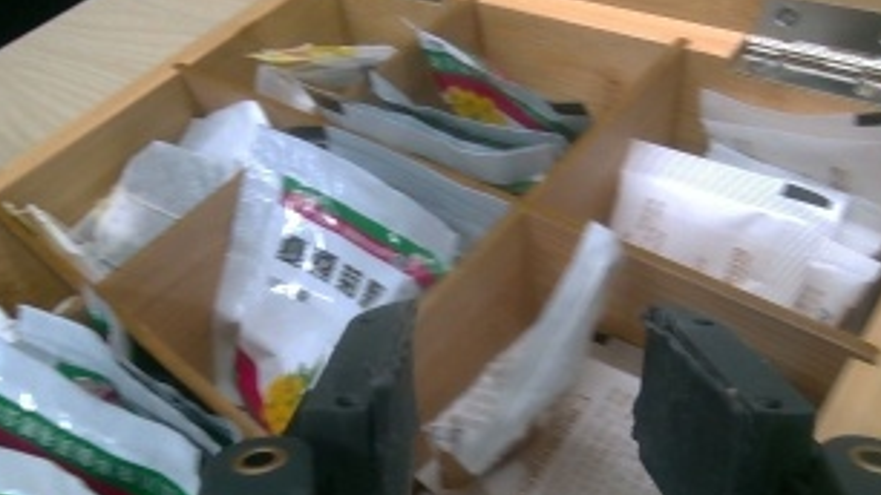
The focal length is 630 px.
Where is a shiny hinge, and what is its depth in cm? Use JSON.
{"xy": [833, 33], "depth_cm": 14.7}
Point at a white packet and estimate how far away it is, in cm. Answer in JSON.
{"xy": [525, 358], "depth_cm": 10.6}
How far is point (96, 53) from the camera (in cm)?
39.1
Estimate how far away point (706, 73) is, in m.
0.159
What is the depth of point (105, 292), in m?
0.142
